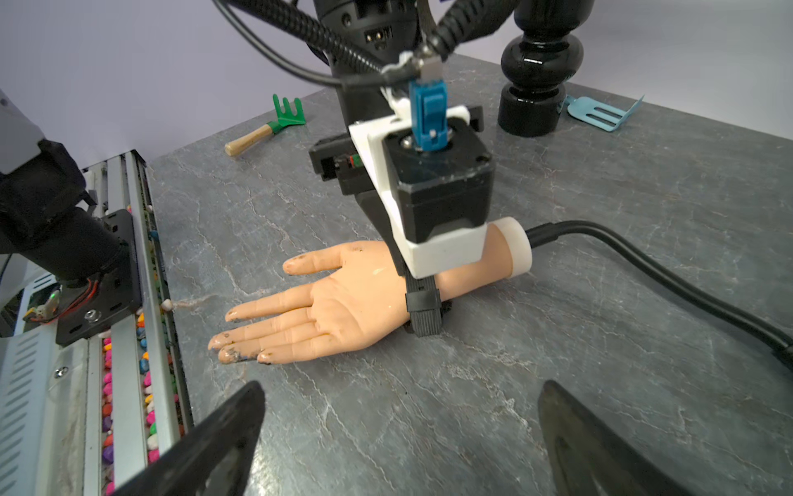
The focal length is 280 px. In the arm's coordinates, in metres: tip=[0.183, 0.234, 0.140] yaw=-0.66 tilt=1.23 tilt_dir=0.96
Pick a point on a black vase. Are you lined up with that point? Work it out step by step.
Black vase: pixel (543, 56)
Going straight down, the gripper lands at: (421, 463)
Error right in the image ≈ 0.181 m
Error up in the image ≈ 0.381 m
Image right, in the arm's axes = (cos(yaw), sin(yaw)) = (cos(-0.66), sin(-0.66)) = (0.790, -0.613)
Image up, in the arm's axes = (-sin(yaw), cos(yaw)) = (0.613, 0.790)
Move = error right · image right + error up · image up = 0.181 · (0.790, -0.613) + 0.381 · (0.613, 0.790) = (0.377, 0.190) m
New position = tip + move = (0.183, 0.234) + (0.377, 0.190) = (0.560, 0.424) m
Distance to move = √(0.377² + 0.190²) = 0.422 m
Lined up (within 0.02 m)? 0.422 ≥ 0.02, so no
